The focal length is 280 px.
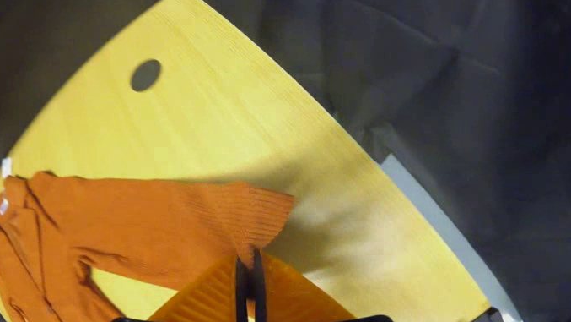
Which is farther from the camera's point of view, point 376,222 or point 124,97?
point 124,97

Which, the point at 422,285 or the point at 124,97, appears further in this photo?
the point at 124,97

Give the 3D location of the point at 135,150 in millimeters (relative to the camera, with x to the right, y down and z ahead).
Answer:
(-187, -11, 303)

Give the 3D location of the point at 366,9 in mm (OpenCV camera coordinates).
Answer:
(181, -346, 466)

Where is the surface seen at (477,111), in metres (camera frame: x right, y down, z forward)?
(0.417, -0.103, 0.466)

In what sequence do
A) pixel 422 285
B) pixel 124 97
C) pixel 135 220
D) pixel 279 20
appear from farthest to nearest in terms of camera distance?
pixel 279 20, pixel 124 97, pixel 135 220, pixel 422 285

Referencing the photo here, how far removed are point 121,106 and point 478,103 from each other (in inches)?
25.62

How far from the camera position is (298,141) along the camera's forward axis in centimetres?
27.1

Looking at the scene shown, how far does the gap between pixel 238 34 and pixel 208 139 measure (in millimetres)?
167

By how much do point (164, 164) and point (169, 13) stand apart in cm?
28.8

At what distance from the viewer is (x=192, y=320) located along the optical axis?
78 millimetres

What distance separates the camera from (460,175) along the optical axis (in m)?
0.687

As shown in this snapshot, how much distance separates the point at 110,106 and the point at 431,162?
83.9 cm

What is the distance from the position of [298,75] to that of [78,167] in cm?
68.3

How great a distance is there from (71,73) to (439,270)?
0.623 metres

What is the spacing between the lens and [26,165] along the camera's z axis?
344 mm

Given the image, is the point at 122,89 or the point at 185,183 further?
the point at 122,89

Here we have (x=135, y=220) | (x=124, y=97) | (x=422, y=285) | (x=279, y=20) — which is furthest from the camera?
(x=279, y=20)

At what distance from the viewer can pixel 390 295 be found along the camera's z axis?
0.220 meters

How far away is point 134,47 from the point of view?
0.348 m

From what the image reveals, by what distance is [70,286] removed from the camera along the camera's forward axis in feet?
0.863

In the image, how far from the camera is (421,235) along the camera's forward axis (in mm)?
228

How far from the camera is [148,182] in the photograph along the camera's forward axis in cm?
28.6
